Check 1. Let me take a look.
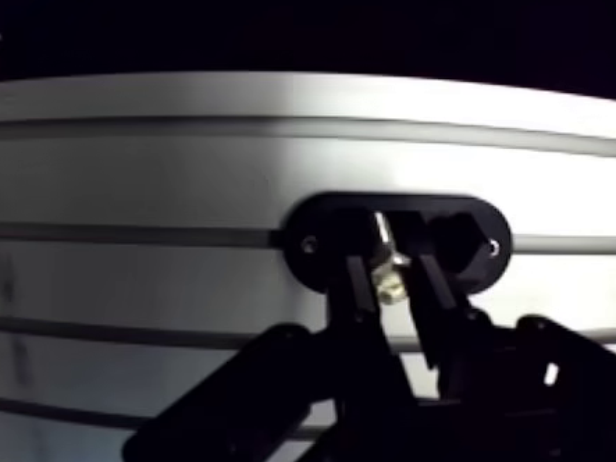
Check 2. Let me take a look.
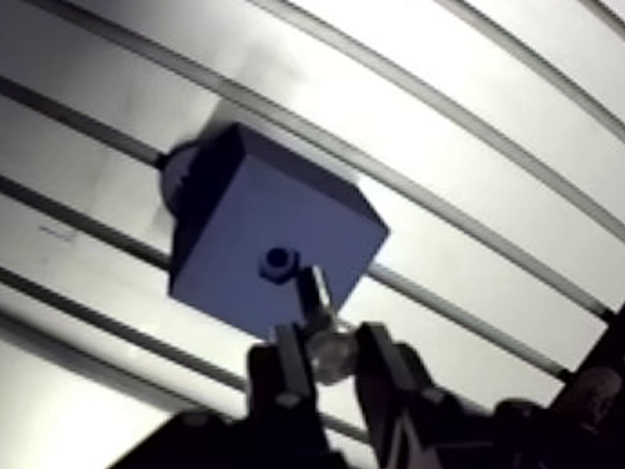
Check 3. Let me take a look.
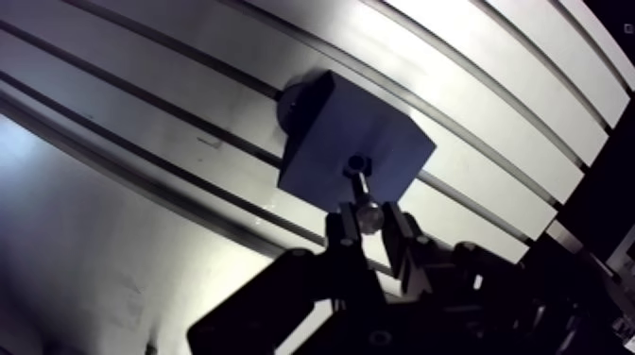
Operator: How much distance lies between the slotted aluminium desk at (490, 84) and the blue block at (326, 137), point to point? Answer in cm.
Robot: 16.5
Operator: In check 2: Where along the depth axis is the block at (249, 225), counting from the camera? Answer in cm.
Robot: 29.9
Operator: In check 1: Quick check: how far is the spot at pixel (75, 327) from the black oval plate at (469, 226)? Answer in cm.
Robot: 19.5
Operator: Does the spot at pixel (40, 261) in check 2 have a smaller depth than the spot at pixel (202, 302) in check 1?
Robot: No.
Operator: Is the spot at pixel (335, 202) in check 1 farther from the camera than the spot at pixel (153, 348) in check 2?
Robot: No.
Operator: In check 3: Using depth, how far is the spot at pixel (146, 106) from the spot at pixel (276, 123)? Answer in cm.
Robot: 11.1
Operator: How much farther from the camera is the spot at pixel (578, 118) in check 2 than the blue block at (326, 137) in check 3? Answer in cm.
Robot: 16.8
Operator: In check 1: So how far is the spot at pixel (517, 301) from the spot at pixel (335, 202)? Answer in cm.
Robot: 10.3
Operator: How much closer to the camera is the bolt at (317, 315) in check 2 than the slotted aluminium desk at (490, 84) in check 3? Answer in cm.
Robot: 8.4
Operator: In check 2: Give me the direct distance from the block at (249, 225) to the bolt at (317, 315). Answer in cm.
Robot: 12.0
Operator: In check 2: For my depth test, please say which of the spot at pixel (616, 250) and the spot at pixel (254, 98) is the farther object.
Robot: spot at pixel (616, 250)
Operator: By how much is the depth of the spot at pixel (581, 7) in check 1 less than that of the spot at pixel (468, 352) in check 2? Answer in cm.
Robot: 20.3
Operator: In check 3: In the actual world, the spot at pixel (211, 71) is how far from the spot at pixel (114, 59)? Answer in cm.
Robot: 8.7
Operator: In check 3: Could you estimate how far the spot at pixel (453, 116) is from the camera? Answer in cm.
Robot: 27.6
